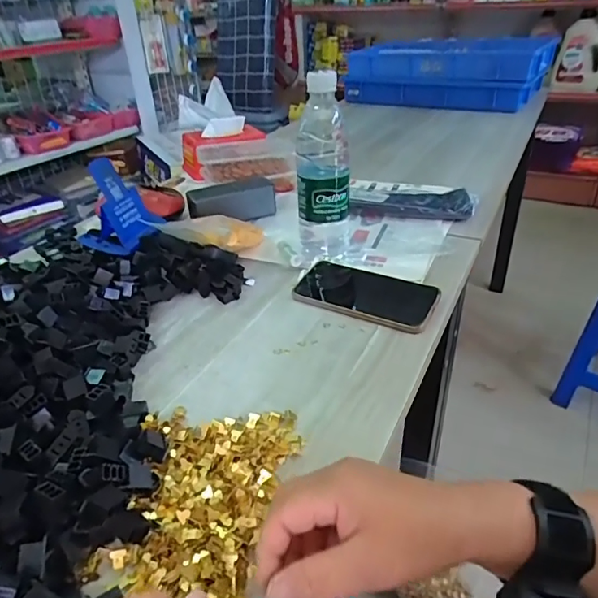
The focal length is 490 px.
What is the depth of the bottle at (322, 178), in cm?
58.7
